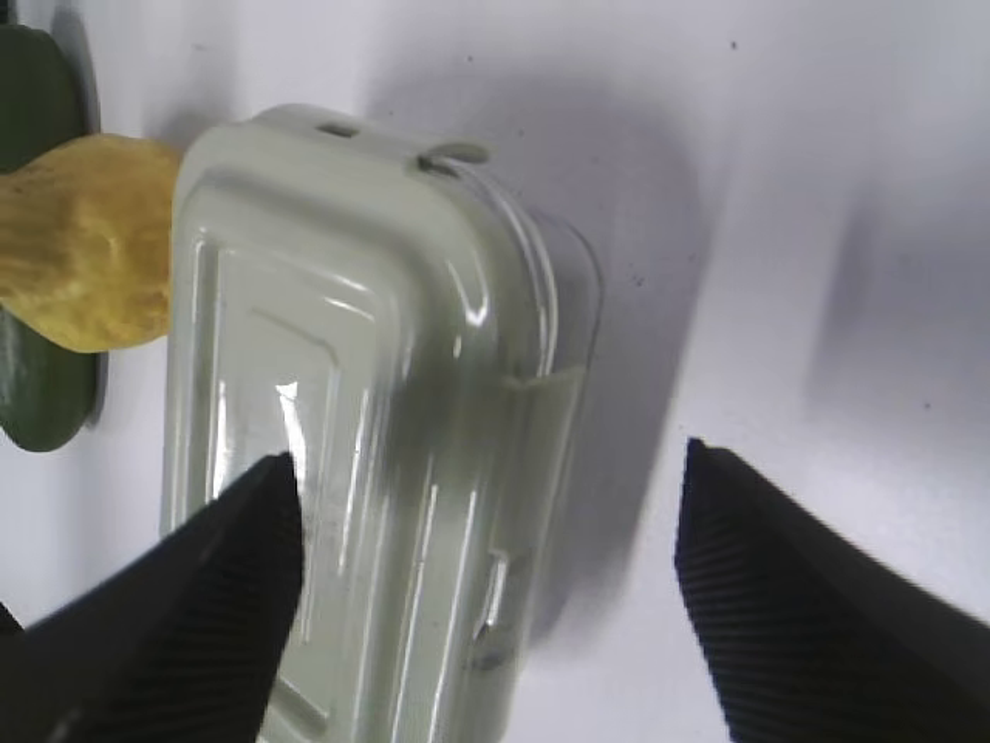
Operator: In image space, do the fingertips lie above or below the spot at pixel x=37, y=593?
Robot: above
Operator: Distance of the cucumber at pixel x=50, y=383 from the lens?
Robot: 32.4 cm
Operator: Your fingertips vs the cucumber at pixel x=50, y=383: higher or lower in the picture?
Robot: lower
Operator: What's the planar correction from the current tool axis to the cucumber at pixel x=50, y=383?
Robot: 18.3 cm to the left, 7.6 cm down
